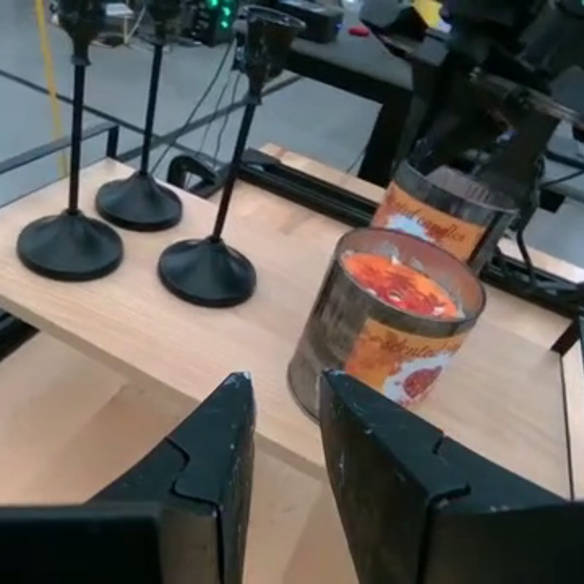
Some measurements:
1. The matte-black disc-based candle stick holder at 208,276 sideways from the fingers: how far?
(1) 2.7cm to the right
(2) 2.7cm to the left
2
2. What is the depth gap between the gripper fingertips and the round tin at 393,346, along the approach direction only?
(1) 5.5cm
(2) 2.7cm
(3) 11.0cm
3
3. Does the round tin at 393,346 lie on the left-hand or right-hand side of the gripper?
(1) right
(2) left
1
4. What distance along the pointing axis separates the jaws from the matte-black disc-based candle stick holder at 208,276?
(1) 32.9cm
(2) 23.1cm
2
